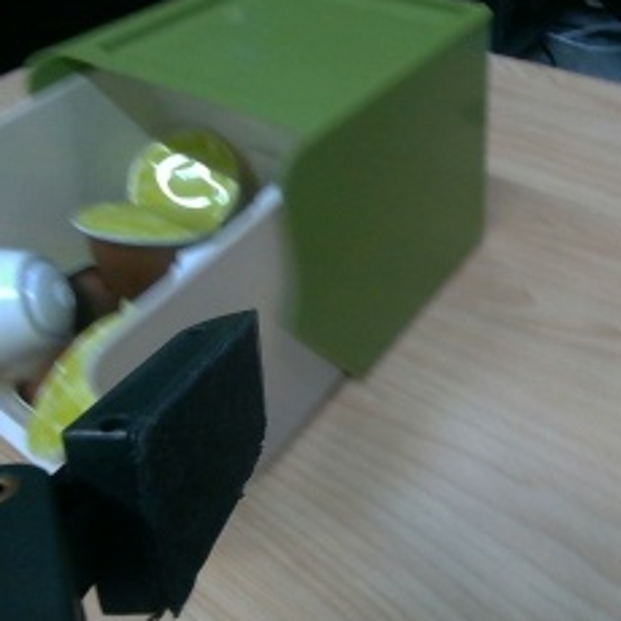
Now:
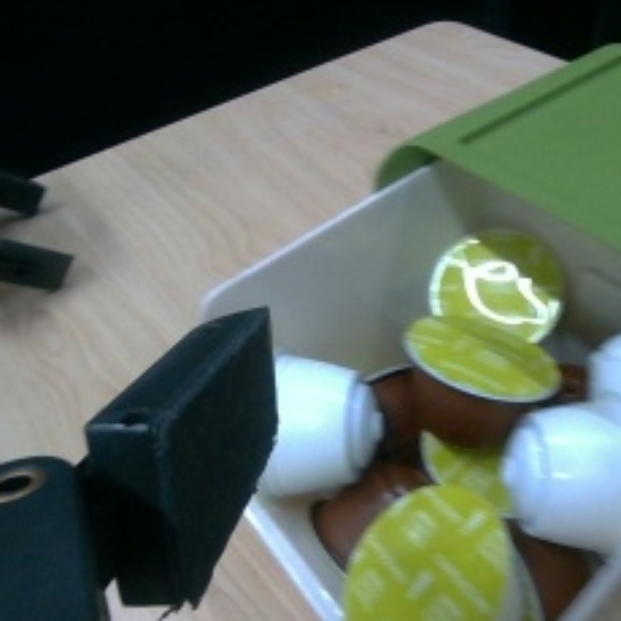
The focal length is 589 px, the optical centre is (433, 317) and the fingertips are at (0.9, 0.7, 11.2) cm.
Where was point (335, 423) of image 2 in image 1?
[6, 293]
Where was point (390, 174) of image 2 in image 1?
[40, 83]
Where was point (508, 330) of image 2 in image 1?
[199, 212]
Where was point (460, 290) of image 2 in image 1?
[154, 186]
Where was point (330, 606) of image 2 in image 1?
[17, 431]
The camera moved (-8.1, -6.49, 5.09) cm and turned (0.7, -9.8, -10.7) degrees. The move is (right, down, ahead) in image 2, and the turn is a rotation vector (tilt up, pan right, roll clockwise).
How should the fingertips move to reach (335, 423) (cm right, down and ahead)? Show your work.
Match in image 1: (6, 293)
Lens distortion: small
With the camera's turn undone = (6, 293) rotated by (-0.7, 9.8, 10.7) degrees = (153, 240)
Disparity in y = 240 − 423 = -183 px
Pixels from centre = 240 − 317 = -77 px
Depth = (focal length × move down − pixels from centre × move ahead) ÷ disparity = (589 × (-6.49) − (-77) × 5.09) ÷ (-183) = (-3822.61 − (-391.93)) ÷ (-183) = -3430.68 ÷ (-183) = 18.7 cm
Right of the camera = (x − centre x) × depth ÷ focal length = (335 − 433) × 18.7 ÷ 589 = -3.1 cm
Down from the camera = (y − centre y) × depth ÷ focal length = (423 − 317) × 18.7 ÷ 589 = 3.4 cm
Offset = (right, down, depth) − fingertips = (-3.1, 3.4, 18.7) − (0.9, 0.7, 11.2) = (-4.0, 2.7, 7.5) cm
Would the fingertips close on that exact spot? no
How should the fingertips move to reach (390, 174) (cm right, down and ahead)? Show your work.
Match in image 1: (40, 83)
Lens distortion: small
With the camera's turn undone = (40, 83) rotated by (-0.7, 9.8, 10.7) degrees = (216, 57)
Disparity in x = 216 − 390 = -174 px
Pixels from centre = 216 − 433 = -217 px
Depth = (focal length × move right − pixels from centre × move ahead) ÷ disparity = (589 × (-8.1) − (-217) × 5.09) ÷ (-174) = (-4770.9 − (-1104.53)) ÷ (-174) = -3666.37 ÷ (-174) = 21.1 cm
Right of the camera = (x − centre x) × depth ÷ focal length = (390 − 433) × 21.1 ÷ 589 = -1.5 cm
Down from the camera = (y − centre y) × depth ÷ focal length = (174 − 317) × 21.1 ÷ 589 = -5.1 cm
Offset = (right, down, depth) − fingertips = (-1.5, -5.1, 21.1) − (0.9, 0.7, 11.2) = (-2.4, -5.8, 9.9) cm
Would the fingertips close on that exact spot? no
